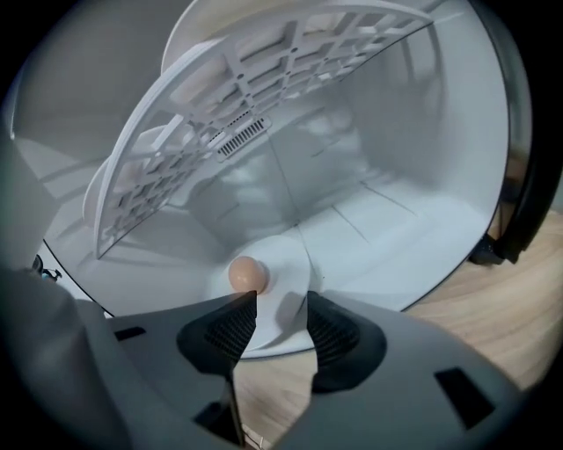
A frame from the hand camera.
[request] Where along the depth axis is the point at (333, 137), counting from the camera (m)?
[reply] roughly 0.183m
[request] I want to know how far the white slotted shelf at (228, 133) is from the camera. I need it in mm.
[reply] roughly 134mm
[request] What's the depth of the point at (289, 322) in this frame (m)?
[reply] roughly 0.105m
